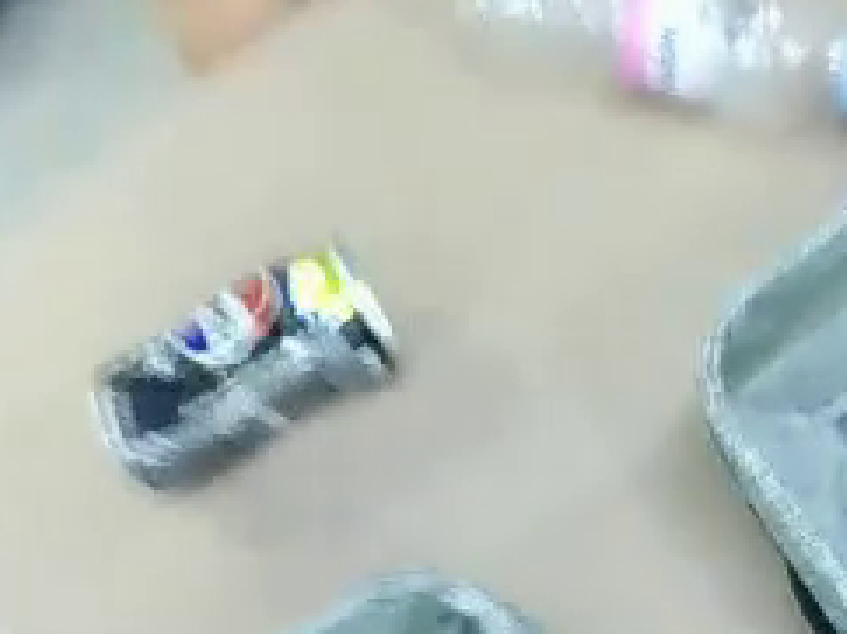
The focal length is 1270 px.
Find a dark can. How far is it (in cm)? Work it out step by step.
Location: (292, 338)
Opposite edges: (105, 440), (374, 297)
Span in the image = √((374 - 105)² + (440 - 297)²) = 305 px
Actual span ≈ 11.9 cm
Depth = focal length × actual span / span in the image = 1270 × 11.9 / 305 = 49.6 cm
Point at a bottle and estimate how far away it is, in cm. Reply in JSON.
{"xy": [673, 26], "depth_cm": 52.8}
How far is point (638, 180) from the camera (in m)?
0.516
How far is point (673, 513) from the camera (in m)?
0.474
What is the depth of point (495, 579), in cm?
48.2
